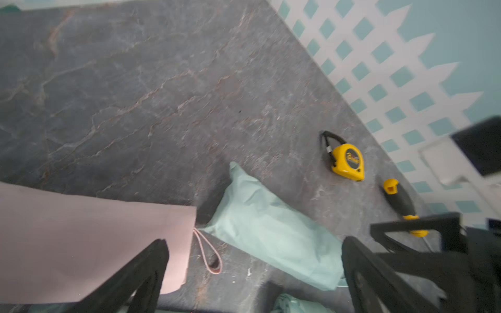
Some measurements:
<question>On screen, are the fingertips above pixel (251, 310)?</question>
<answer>Yes.</answer>
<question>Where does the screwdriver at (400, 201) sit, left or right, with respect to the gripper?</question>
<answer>Right.</answer>
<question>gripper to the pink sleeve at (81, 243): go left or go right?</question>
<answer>Left.</answer>
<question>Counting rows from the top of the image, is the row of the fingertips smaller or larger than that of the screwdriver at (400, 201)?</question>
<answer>Larger.</answer>
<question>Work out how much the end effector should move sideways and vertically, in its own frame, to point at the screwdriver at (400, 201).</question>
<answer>273 mm to the right / 135 mm down.</answer>
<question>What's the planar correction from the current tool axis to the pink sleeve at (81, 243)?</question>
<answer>131 mm to the left / 31 mm down.</answer>
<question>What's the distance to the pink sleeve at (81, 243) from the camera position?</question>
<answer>133 mm.</answer>
